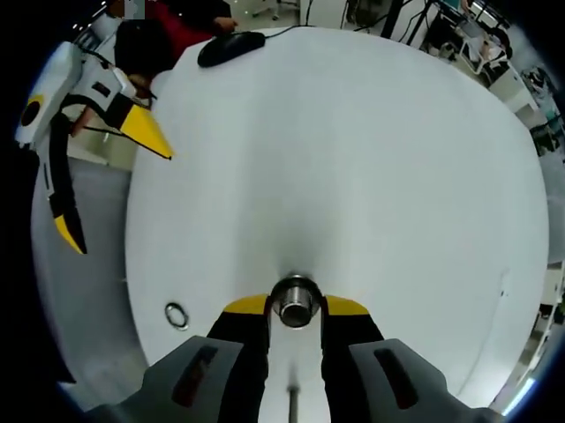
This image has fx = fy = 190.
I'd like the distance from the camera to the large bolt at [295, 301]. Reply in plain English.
Roughly 9.9 cm from the viewpoint.
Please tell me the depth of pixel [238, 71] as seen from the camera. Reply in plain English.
It's 19.5 cm away.
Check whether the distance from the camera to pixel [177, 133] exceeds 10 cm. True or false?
true
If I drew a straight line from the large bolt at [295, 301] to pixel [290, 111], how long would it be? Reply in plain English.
Estimated: 18.2 cm.
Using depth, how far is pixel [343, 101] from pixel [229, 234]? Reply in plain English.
Roughly 19.0 cm.
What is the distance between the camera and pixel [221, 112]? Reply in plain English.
Around 18.6 cm.
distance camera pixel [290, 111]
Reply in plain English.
About 18.1 cm from the camera.
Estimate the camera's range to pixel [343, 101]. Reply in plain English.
18.0 cm or so.
